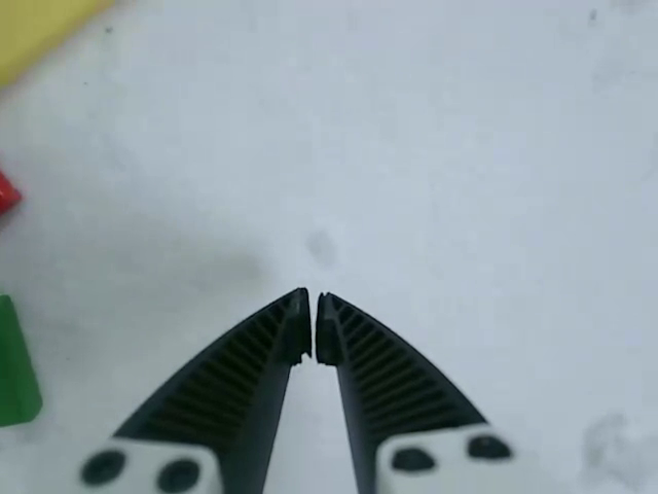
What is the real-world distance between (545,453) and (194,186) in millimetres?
159

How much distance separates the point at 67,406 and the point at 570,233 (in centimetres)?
16.9

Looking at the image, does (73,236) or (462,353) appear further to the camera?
(462,353)

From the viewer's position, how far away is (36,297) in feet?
0.425

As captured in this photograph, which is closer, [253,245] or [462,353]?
[253,245]

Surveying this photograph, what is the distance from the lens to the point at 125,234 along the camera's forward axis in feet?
0.429

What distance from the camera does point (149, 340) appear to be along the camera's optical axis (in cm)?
13.8

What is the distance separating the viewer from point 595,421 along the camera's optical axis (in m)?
0.178

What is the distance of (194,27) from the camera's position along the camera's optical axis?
0.124 m

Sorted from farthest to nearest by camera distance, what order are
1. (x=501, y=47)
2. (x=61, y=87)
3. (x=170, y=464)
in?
(x=501, y=47), (x=61, y=87), (x=170, y=464)

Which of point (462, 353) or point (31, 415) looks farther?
point (462, 353)

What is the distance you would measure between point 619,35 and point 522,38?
3.5 centimetres

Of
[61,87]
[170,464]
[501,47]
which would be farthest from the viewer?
[501,47]

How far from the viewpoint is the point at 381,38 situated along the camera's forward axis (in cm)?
13.4

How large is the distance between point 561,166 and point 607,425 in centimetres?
10.4

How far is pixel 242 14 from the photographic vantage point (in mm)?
126

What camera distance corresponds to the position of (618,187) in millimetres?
160

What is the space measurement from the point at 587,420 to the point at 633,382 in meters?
0.023

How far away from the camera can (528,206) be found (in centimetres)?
15.4

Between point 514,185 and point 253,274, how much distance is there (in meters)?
0.089

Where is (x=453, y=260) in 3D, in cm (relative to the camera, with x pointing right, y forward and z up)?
(3.8, 15.3, -0.4)

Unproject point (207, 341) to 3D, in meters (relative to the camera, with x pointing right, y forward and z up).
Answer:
(-0.040, 0.142, -0.029)

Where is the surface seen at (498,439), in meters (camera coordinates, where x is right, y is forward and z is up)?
(0.027, 0.079, -0.033)
